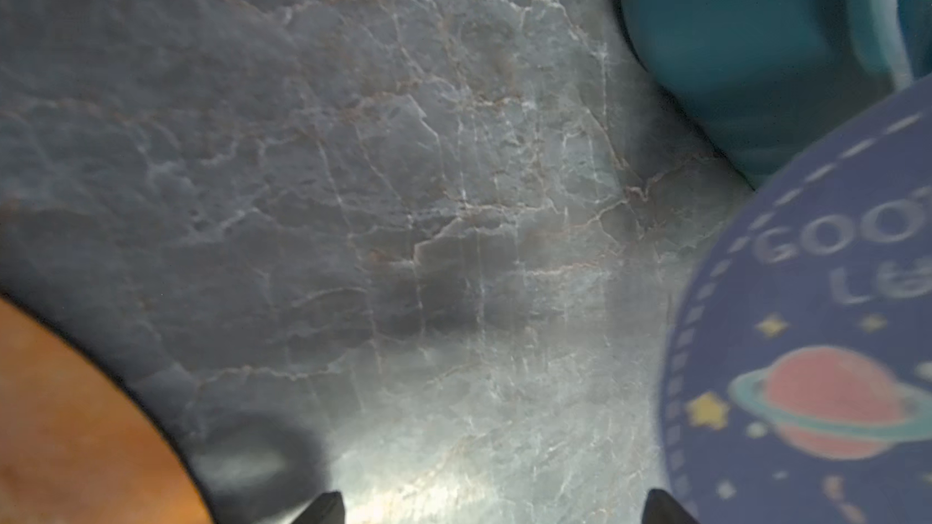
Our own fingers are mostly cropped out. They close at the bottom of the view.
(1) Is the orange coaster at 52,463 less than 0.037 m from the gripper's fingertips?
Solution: no
